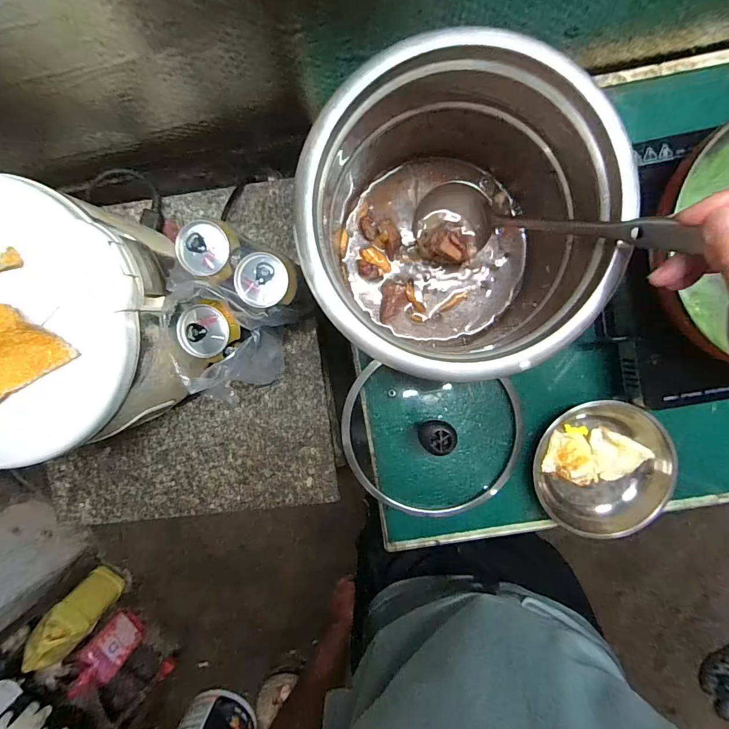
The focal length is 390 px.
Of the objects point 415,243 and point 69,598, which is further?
point 69,598

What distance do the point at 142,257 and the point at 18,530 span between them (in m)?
1.47

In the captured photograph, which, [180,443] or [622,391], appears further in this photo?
[180,443]

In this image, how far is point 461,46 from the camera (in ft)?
0.96

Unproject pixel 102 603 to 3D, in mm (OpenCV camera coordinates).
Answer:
(-924, 842, 1364)

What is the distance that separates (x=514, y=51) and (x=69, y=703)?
75.51 inches

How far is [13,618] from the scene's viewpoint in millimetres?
1209

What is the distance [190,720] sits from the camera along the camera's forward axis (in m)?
1.45

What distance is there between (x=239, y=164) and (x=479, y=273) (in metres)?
0.40

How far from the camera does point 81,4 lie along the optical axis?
0.947ft

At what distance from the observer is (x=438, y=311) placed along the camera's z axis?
18.91 inches

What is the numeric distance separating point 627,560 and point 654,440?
4.550 ft

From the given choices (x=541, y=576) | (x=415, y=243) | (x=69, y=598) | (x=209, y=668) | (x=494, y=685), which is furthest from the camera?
(x=209, y=668)

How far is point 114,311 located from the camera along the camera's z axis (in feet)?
1.12

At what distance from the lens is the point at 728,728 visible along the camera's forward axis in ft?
4.80

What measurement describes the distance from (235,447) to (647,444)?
579 millimetres

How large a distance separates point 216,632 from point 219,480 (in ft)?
4.54

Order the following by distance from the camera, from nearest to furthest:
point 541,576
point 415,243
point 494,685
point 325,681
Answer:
1. point 494,685
2. point 415,243
3. point 325,681
4. point 541,576

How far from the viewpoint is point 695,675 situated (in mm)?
1493

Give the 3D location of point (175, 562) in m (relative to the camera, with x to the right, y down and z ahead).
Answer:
(-0.758, 0.792, 1.549)

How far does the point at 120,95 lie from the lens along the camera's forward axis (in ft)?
1.32

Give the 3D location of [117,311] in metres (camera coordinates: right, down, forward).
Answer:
(-0.219, -0.047, 0.343)

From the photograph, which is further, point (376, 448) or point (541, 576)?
point (541, 576)
